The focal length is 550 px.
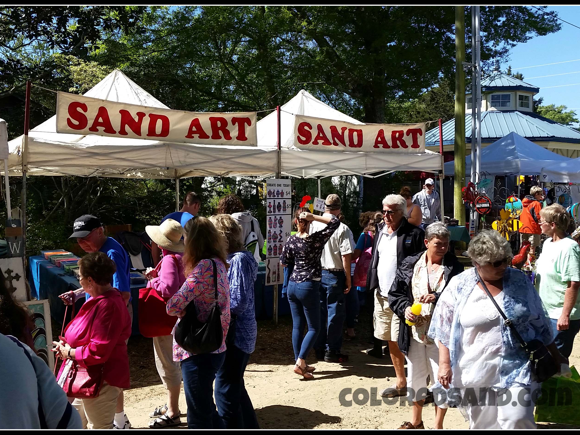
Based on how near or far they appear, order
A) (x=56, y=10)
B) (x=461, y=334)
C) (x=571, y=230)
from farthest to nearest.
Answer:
(x=56, y=10) → (x=571, y=230) → (x=461, y=334)

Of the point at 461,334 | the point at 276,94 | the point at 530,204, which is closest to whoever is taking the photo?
the point at 461,334

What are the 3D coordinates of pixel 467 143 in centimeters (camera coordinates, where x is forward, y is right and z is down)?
(2672, 856, -357)

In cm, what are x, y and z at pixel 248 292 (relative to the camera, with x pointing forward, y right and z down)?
(352, -27, 49)

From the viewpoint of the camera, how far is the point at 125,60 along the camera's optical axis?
1678cm

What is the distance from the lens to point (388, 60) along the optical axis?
55.1 feet

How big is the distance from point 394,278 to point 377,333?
53cm

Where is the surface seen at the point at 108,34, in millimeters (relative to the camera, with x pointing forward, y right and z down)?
(17350, -5837, -5891)

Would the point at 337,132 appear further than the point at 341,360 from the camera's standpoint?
Yes

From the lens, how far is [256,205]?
17.3 metres

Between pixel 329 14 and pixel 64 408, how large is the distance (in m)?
17.0

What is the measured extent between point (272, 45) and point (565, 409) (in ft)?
52.3

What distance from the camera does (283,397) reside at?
196 inches

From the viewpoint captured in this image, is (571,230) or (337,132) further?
(337,132)

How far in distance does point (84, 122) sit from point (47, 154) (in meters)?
0.70

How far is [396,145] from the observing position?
810 centimetres

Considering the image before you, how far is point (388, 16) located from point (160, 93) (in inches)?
302

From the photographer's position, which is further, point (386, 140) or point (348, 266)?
point (386, 140)

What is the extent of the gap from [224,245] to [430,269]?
1.49 meters

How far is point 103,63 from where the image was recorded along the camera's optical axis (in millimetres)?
16712

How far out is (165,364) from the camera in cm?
425

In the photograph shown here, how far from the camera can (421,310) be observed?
3.78m

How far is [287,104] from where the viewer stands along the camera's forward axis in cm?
1047
